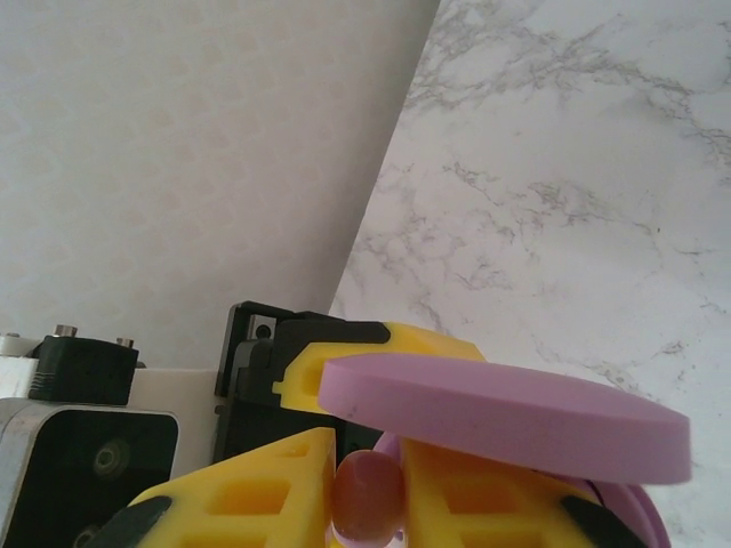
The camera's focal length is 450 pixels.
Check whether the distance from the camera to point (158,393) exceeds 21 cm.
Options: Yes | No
No
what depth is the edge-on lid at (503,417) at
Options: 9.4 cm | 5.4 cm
5.4 cm
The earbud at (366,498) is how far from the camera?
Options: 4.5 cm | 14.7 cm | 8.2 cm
8.2 cm
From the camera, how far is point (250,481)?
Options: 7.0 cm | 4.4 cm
7.0 cm
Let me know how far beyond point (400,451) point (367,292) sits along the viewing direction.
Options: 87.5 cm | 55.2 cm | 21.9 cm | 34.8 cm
55.2 cm
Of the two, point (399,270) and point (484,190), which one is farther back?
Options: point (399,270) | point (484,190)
point (399,270)
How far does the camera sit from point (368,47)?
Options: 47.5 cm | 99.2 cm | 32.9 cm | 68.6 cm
68.6 cm
